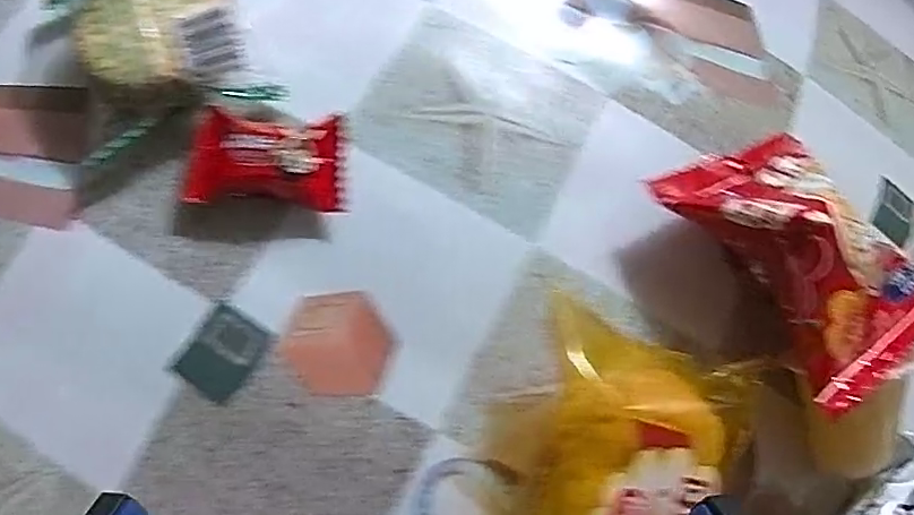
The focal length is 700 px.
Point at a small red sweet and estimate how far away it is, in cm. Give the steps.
Position in the image: (264, 159)
Edge pixels: (188, 153), (345, 163)
Apparent span = √((345 - 188)² + (163 - 153)²) = 157 px
Real span ≈ 4.5 cm
Depth = focal length × real span / apparent span = 700 × 4.5 / 157 = 20.1 cm
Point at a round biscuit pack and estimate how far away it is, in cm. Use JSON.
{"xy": [151, 26], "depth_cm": 18.5}
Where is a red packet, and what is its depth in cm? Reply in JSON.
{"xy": [801, 258], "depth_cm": 16.0}
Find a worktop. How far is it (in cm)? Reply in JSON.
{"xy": [213, 473], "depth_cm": 17.6}
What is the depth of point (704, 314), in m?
0.201
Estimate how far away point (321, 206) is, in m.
0.189
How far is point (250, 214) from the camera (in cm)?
19.5
